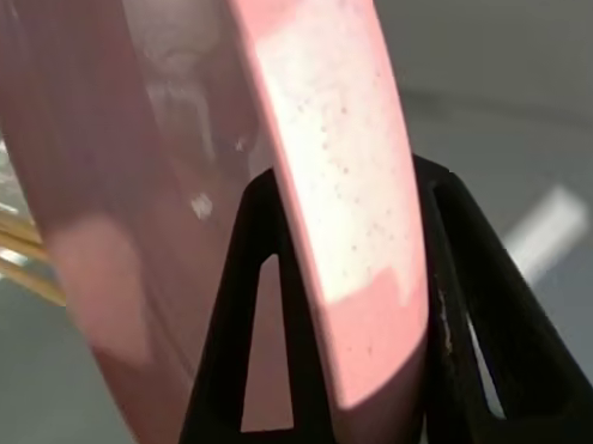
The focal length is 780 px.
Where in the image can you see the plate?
[200,87]

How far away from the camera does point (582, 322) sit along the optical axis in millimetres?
534

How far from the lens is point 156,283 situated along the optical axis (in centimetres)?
20.6

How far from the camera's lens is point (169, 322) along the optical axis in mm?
201

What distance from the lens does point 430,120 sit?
1.763 ft

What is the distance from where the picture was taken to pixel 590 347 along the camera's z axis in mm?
540
